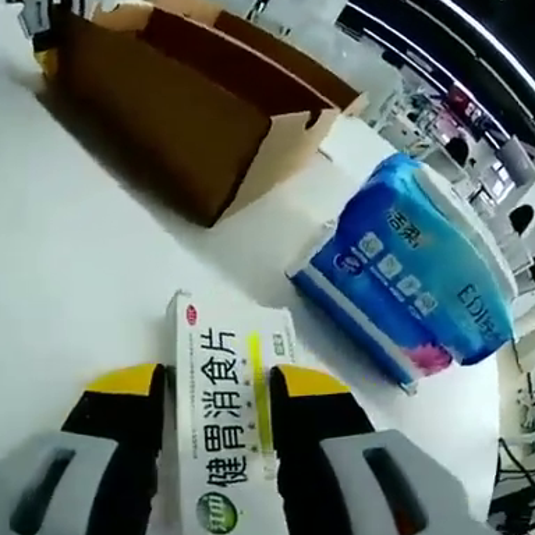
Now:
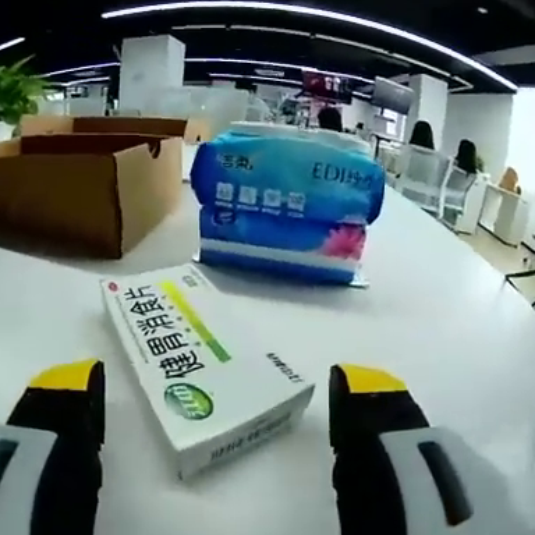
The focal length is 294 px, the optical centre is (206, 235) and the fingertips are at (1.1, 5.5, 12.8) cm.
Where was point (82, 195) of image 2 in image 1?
[203, 139]
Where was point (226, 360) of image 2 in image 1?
[270, 479]
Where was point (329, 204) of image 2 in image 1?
[449, 327]
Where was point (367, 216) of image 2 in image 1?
[464, 358]
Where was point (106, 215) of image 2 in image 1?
[222, 179]
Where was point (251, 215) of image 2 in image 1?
[376, 282]
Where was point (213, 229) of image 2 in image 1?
[330, 266]
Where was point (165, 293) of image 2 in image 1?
[246, 355]
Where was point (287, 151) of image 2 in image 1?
[458, 254]
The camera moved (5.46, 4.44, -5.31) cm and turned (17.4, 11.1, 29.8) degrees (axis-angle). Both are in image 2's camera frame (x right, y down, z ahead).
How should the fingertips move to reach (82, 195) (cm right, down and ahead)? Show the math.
Match in image 1: (203, 139)
Lens distortion: small
With the camera's turn undone = (203, 139) rotated by (-17.4, -11.1, -29.8) degrees = (124, 255)
Disparity in y = 255 - 195 = 60 px
Pixels from centre = 255 - 235 = 20 px
Depth = (focal length * move down - pixels from centre * move ahead) / disparity = (294 * 4.44 - 20 * (-5.31)) / 60 = (1305.36 - (-106.2)) / 60 = 1411.56 / 60 = 23.5 cm
Right of the camera ≈ -10.6 cm
Down from the camera ≈ -3.5 cm
Offset = (right, down, depth) - fingertips = (-10.6, -3.5, 23.5) - (1.1, 5.5, 12.8) = (-11.7, -9.0, 10.7) cm
Between the fingers? no
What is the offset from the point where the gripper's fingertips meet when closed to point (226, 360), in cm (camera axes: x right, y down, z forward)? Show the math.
Match in image 1: (270, 479)
Lens distortion: too large to triangulate
Depth ≈ 11.7 cm
Right of the camera ≈ 0.8 cm
Down from the camera ≈ 5.3 cm
Offset = (right, down, depth) - fingertips = (0.8, 5.3, 11.7) - (1.1, 5.5, 12.8) = (-0.3, -0.2, -1.1) cm
Between the fingers? yes
